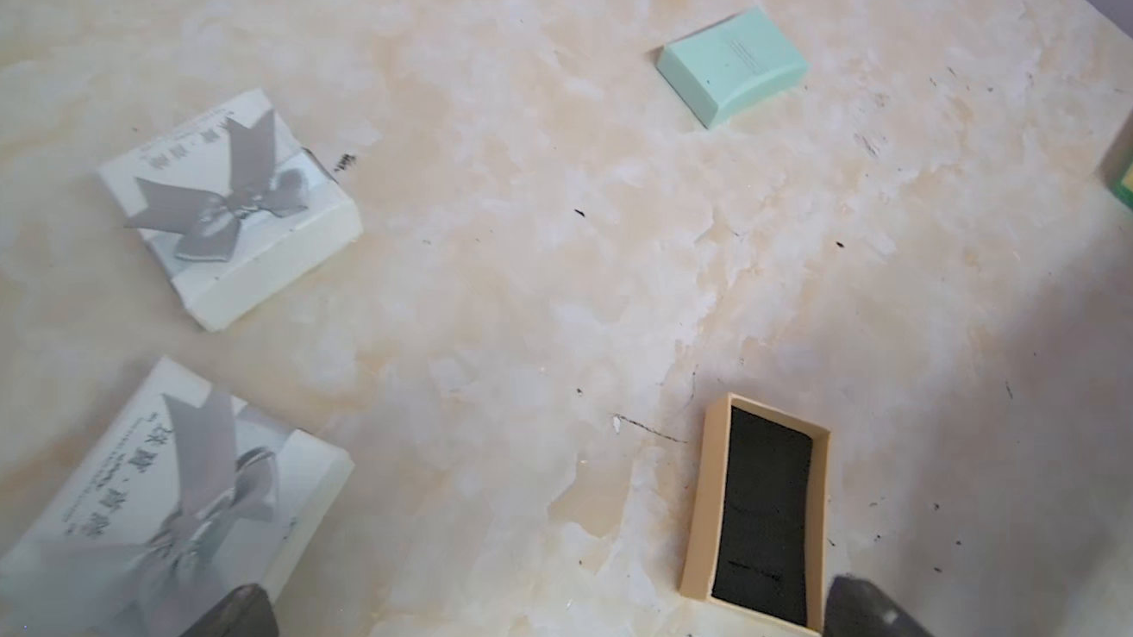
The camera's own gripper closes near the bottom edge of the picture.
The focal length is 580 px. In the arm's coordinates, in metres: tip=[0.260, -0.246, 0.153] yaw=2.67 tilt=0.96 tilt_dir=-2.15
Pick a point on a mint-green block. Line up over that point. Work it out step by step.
Mint-green block: pixel (729, 65)
Spot straight below the gripper: (488, 616)
Gap right in the picture ~ 0.129 m
Gap up in the picture ~ 0.268 m
Picture right, in the arm's axes = (cos(yaw), sin(yaw)) = (cos(2.67), sin(2.67)) = (-0.891, 0.454)
Picture up, in the arm's axes = (-sin(yaw), cos(yaw)) = (-0.454, -0.891)
Move = gap right * picture right + gap up * picture up = 0.129 * (-0.891, 0.454) + 0.268 * (-0.454, -0.891) = (-0.237, -0.180) m
New position = tip + move = (0.260, -0.246) + (-0.237, -0.180) = (0.023, -0.426) m
Length of the move = sqrt((-0.237)**2 + (-0.180)**2) = 0.298 m
Already lined up (within 0.02 m)? 0.298 >= 0.02, so no
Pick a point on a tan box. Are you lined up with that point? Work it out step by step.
Tan box: pixel (764, 536)
Spot straight below the gripper: (488, 616)
Gap right in the picture ~ 0.111 m
Gap up in the picture ~ 0.026 m
Picture right, in the arm's axes = (cos(yaw), sin(yaw)) = (cos(2.67), sin(2.67)) = (-0.891, 0.454)
Picture up, in the arm's axes = (-sin(yaw), cos(yaw)) = (-0.454, -0.891)
Move = gap right * picture right + gap up * picture up = 0.111 * (-0.891, 0.454) + 0.026 * (-0.454, -0.891) = (-0.111, 0.027) m
New position = tip + move = (0.260, -0.246) + (-0.111, 0.027) = (0.149, -0.219) m
Length of the move = sqrt((-0.111)**2 + 0.027**2) = 0.114 m
Lined up (within 0.02 m)? 0.114 >= 0.02, so no
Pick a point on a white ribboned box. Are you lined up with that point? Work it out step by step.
White ribboned box: pixel (195, 162)
Spot straight below the gripper: (488, 616)
Gap right in the picture ~ -0.130 m
Gap up in the picture ~ 0.156 m
Picture right, in the arm's axes = (cos(yaw), sin(yaw)) = (cos(2.67), sin(2.67)) = (-0.891, 0.454)
Picture up, in the arm's axes = (-sin(yaw), cos(yaw)) = (-0.454, -0.891)
Move = gap right * picture right + gap up * picture up = -0.130 * (-0.891, 0.454) + 0.156 * (-0.454, -0.891) = (0.045, -0.198) m
New position = tip + move = (0.260, -0.246) + (0.045, -0.198) = (0.305, -0.444) m
Length of the move = sqrt(0.045**2 + (-0.198)**2) = 0.203 m
Lined up (within 0.02 m)? 0.203 >= 0.02, so no
